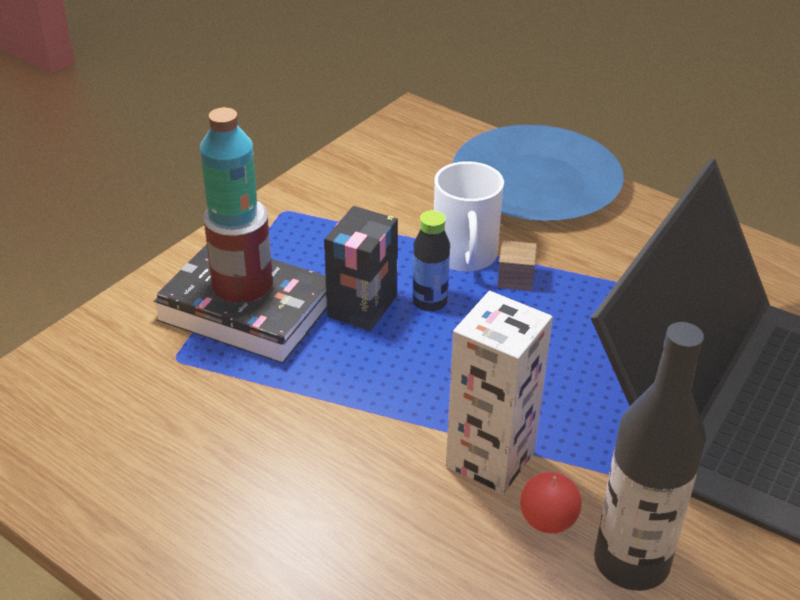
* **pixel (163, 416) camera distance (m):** 1.3
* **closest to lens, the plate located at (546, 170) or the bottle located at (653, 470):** bottle
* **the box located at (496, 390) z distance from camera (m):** 1.1
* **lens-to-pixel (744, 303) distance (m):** 1.4
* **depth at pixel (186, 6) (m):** 3.6
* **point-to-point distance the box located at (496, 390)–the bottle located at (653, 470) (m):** 0.2
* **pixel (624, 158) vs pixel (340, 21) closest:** pixel (624, 158)
